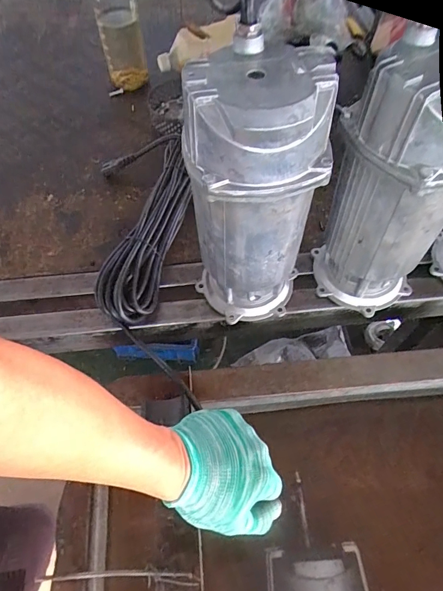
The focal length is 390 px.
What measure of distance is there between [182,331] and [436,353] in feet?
1.110

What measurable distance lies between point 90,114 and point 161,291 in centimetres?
47.7

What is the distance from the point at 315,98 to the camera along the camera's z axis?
292mm

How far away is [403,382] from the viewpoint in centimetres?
48.5

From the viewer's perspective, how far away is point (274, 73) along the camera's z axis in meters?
0.306

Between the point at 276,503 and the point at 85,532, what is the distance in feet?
0.663

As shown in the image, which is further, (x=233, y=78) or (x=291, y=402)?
(x=291, y=402)

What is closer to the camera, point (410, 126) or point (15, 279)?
point (410, 126)

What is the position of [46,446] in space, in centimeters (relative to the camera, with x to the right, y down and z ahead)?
(-10.7, 9.2, 23.6)

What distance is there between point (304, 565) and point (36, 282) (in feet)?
1.699

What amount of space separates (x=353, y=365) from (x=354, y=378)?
0.71 inches

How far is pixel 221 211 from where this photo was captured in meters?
0.361

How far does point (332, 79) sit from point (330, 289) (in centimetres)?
30.1

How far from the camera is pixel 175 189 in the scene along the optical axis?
0.599 metres

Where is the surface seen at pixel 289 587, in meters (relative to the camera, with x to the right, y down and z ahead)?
(0.080, 0.346, 0.456)

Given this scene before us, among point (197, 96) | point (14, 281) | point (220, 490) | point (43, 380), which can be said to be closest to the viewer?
point (43, 380)

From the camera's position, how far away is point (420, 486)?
564mm

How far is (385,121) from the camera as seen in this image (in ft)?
1.060

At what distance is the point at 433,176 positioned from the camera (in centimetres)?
32.0

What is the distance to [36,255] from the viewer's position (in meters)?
0.589

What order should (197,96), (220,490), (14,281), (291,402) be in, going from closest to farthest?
(197,96)
(220,490)
(291,402)
(14,281)

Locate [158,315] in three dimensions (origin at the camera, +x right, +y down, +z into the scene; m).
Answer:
(-0.086, 0.027, 0.524)

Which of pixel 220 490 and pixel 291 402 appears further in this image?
pixel 291 402
